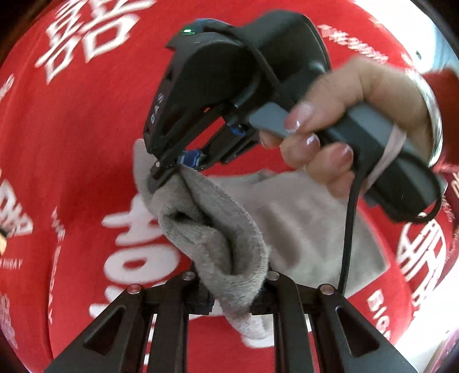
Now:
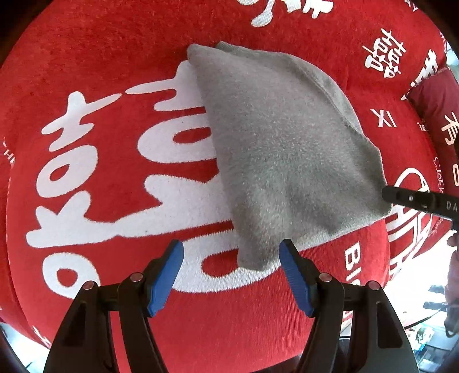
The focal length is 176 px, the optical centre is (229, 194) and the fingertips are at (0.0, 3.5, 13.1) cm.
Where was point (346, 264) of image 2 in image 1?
[370, 307]
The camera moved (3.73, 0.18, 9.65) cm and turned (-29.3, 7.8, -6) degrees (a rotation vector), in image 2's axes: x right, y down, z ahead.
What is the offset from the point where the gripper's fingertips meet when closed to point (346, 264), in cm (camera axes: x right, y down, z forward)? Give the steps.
In image 1: (370, 307)
Lens distortion: too large to triangulate
Depth by eye: about 18.4 cm
Right of the camera: about 15.7 cm
Down from the camera: about 9.5 cm
Offset = (right, down, depth) - fingertips = (15.7, 9.5, 18.4) - (0.0, 3.5, 13.1) = (15.7, 6.0, 5.3) cm
Between the fingers? no
